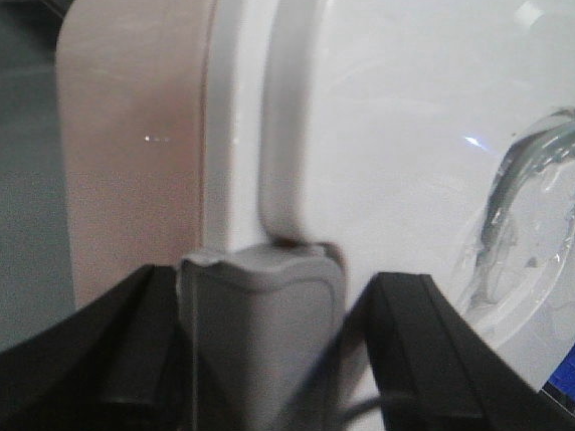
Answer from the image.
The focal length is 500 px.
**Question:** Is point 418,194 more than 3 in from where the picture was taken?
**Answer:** yes

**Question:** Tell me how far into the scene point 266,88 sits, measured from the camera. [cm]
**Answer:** 9.3 cm

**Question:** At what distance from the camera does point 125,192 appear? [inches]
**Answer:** 4.6 in

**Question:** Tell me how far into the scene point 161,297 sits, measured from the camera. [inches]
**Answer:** 3.9 in

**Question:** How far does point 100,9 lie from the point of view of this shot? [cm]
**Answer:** 10.7 cm

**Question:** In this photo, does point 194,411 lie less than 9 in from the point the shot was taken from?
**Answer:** yes

